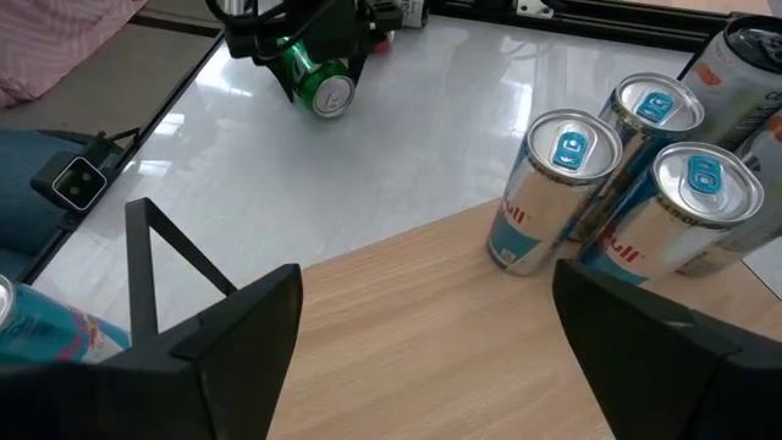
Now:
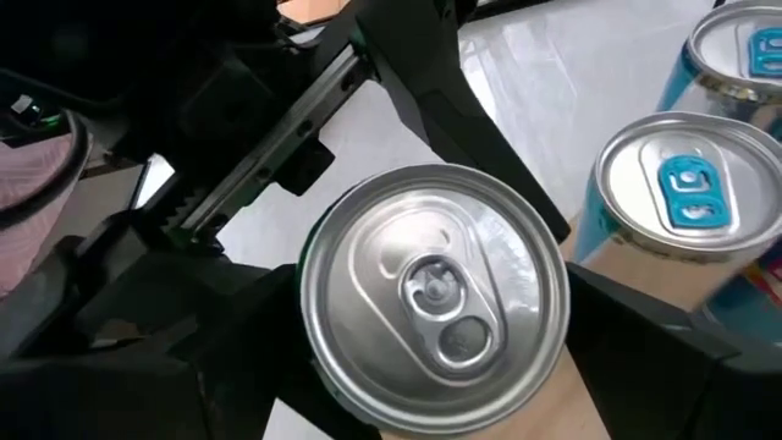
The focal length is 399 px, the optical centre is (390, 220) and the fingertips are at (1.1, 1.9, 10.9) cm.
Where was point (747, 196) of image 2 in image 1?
[594, 160]
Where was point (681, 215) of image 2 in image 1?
[559, 158]
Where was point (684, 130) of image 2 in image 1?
[585, 122]
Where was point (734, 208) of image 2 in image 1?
[585, 163]
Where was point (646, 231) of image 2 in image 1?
[540, 159]
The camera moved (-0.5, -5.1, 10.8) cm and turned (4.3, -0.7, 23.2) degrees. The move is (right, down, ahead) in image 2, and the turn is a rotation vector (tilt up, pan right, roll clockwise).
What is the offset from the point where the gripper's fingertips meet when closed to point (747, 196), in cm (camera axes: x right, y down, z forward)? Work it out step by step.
Match in image 1: (594, 160)
Lens distortion: small
Without the rotation = (594, 160) rotated by (-4.3, 0.7, -23.2) degrees = (563, 114)
Disparity in x = 563 - 747 = -184 px
Pixels from centre = 563 - 390 = 173 px
Depth = (focal length * move right - pixels from centre * move ahead) / disparity = (399 * (-0.5) - 173 * 10.8) / (-184) = (-199.5 - 1868.4) / (-184) = -2067.9 / (-184) = 11.2 cm
Right of the camera ~ 10.2 cm
Down from the camera ~ -0.7 cm
From the fingertips = (right, down, depth) - fingertips = (10.2, -0.7, 11.2) - (1.1, 1.9, 10.9) = (9.1, -2.6, 0.3) cm
Would closing now pinch that exact spot? no
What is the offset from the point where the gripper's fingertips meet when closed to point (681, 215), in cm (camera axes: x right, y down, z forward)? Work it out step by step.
Match in image 1: (559, 158)
Lens distortion: small
Without the rotation = (559, 158) rotated by (-4.3, 0.7, -23.2) degrees = (530, 126)
Disparity in x = 530 - 681 = -151 px
Pixels from centre = 530 - 390 = 140 px
Depth = (focal length * move right - pixels from centre * move ahead) / disparity = (399 * (-0.5) - 140 * 10.8) / (-151) = (-199.5 - 1512) / (-151) = -1711.5 / (-151) = 11.3 cm
Right of the camera = (x - centre x) * depth / focal length = (681 - 390) * 11.3 / 399 = 8.2 cm
Down from the camera = (y - centre y) * depth / focal length = (215 - 220) * 11.3 / 399 = -0.1 cm
From the fingertips = (right, down, depth) - fingertips = (8.2, -0.1, 11.3) - (1.1, 1.9, 10.9) = (7.1, -2.0, 0.4) cm
Would closing now pinch that exact spot? no
